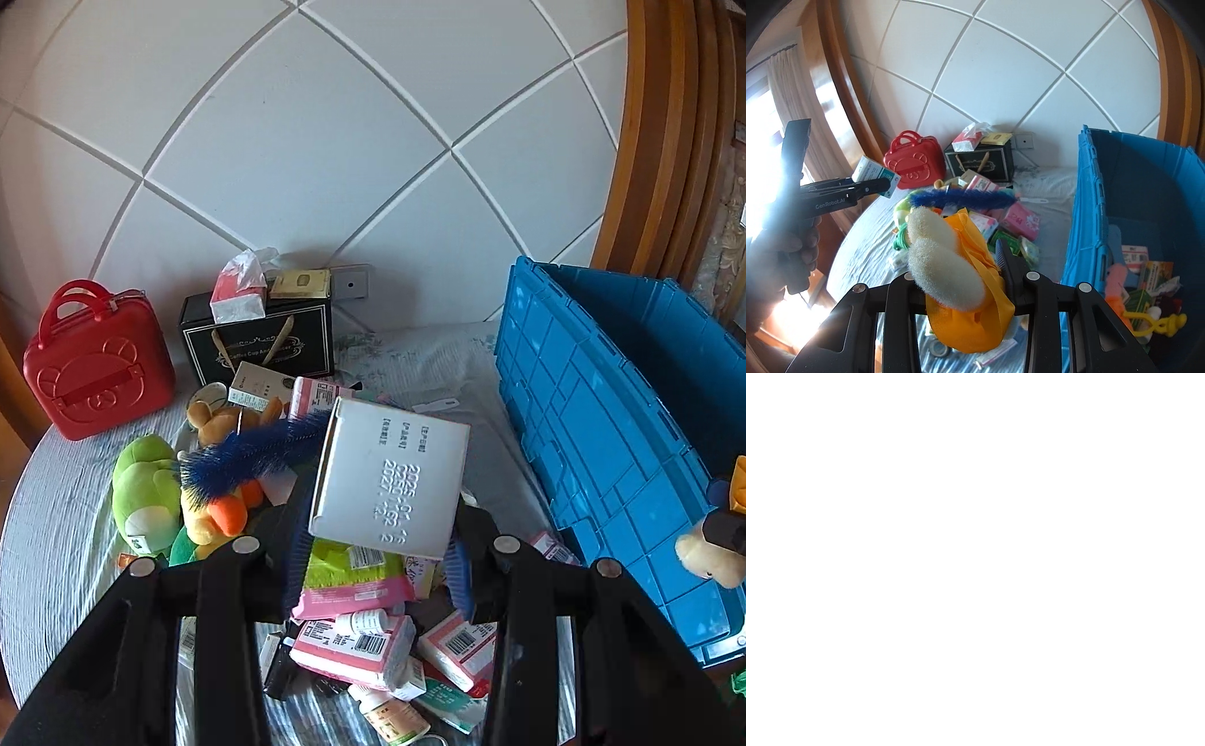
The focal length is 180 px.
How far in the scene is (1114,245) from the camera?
33.7 cm

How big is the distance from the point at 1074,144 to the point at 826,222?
206.8 centimetres

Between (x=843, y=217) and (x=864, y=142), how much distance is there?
94.6cm

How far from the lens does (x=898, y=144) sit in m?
0.840

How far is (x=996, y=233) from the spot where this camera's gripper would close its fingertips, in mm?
370

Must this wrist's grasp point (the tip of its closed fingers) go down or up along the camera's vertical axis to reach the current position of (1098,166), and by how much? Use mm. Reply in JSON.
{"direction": "up", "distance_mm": 87}

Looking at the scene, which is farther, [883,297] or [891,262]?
[891,262]

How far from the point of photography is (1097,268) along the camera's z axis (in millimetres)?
132

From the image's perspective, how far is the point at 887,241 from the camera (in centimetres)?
68.2

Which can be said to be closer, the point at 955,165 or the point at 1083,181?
the point at 1083,181

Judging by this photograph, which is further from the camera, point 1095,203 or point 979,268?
point 1095,203

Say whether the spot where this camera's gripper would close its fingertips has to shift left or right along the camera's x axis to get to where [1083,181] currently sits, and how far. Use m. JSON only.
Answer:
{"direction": "right", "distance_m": 0.187}

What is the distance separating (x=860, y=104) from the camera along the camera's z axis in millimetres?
780

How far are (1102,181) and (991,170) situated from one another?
22.04 inches

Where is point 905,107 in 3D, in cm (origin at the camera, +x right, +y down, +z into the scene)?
(-36.5, -48.3, 83.5)

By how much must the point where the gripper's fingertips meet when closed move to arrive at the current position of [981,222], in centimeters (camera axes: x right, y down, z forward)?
(2.4, 3.4, 33.6)

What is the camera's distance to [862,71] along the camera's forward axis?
0.715 m

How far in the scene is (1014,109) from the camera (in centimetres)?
67.0

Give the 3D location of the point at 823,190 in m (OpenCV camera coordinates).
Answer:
(-0.160, -0.006, 0.140)

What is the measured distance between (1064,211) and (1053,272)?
239 mm

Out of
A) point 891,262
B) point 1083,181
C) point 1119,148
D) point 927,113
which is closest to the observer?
point 1083,181

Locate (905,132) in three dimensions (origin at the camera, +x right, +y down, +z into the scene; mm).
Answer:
(-344, -324, 815)

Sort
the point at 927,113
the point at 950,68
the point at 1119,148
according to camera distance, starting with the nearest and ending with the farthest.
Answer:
the point at 1119,148 → the point at 950,68 → the point at 927,113

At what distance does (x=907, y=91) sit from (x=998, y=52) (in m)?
0.502

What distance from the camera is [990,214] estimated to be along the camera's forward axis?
512 millimetres

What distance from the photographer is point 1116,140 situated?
342 mm

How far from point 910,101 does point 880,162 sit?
0.451 m
